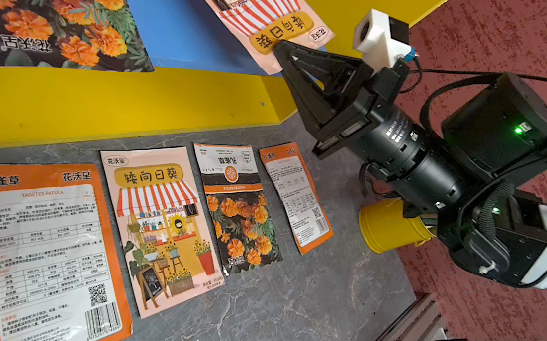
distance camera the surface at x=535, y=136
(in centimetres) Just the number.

26.1

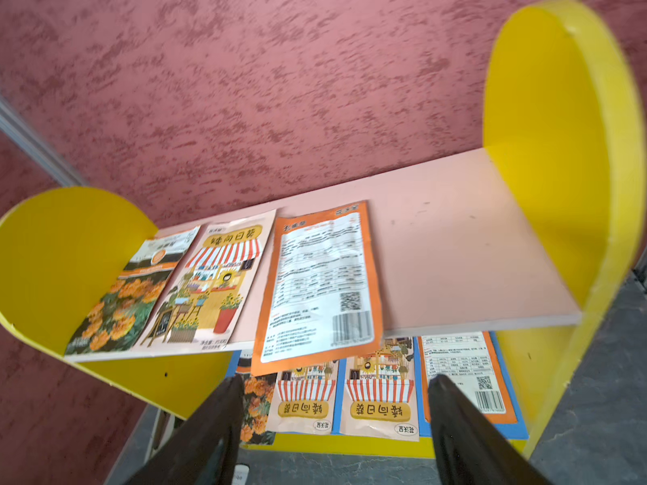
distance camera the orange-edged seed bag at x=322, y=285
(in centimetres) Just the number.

24.5

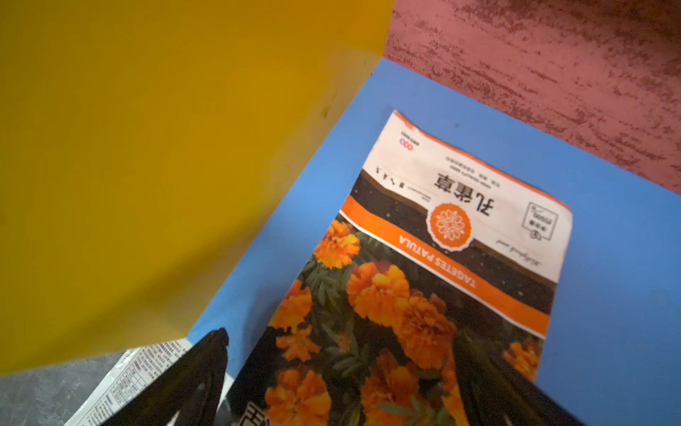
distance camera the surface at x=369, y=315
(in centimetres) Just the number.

11.0

